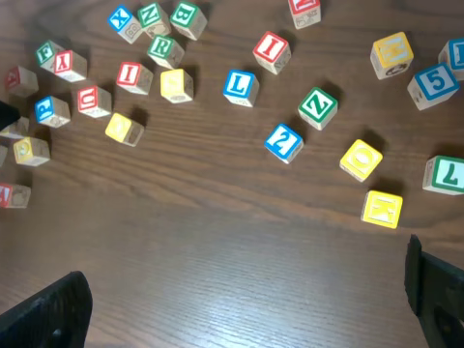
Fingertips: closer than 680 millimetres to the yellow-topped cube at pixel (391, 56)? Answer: Yes.
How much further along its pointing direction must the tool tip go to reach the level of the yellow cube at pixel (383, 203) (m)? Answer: 0.185 metres from the fingertips.
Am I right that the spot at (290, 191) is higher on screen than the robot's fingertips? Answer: Yes.
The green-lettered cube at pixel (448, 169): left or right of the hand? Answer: It's right for the green-lettered cube at pixel (448, 169).
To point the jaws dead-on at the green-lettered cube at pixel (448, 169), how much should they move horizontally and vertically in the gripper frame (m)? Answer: You'd move 0.190 metres right and 0.044 metres down.
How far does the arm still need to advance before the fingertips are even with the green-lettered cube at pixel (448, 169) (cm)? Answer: About 18.8 centimetres, forward only.
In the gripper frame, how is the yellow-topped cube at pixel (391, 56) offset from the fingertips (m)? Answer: Move 0.152 metres right, 0.047 metres up and 0.258 metres forward.
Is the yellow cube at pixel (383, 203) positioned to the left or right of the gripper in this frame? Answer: Right.
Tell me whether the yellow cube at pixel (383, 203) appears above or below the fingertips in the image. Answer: The yellow cube at pixel (383, 203) appears above the fingertips in the image.
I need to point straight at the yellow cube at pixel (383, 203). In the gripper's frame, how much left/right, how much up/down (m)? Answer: To line the gripper up with the yellow cube at pixel (383, 203) in its own frame, it should move 0.136 metres right and 0.078 metres down.
